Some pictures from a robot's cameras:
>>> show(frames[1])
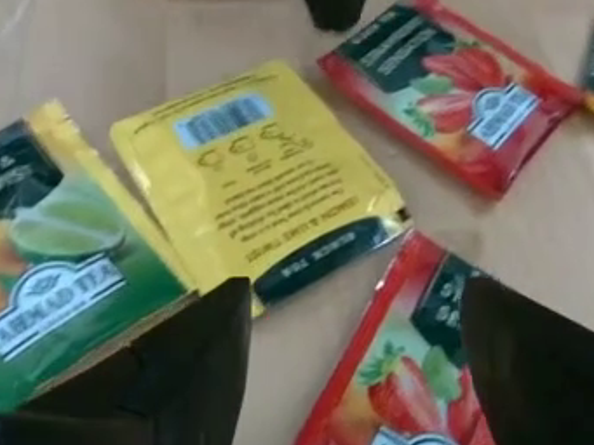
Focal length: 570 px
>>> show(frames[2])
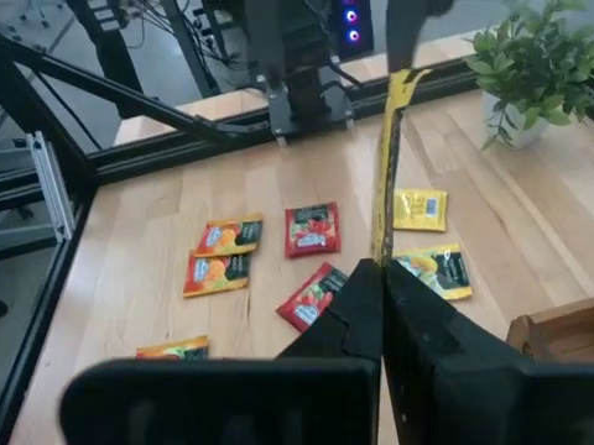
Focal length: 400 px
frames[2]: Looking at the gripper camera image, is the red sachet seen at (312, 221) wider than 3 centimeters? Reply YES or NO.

YES.

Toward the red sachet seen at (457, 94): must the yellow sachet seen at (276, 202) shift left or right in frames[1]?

right

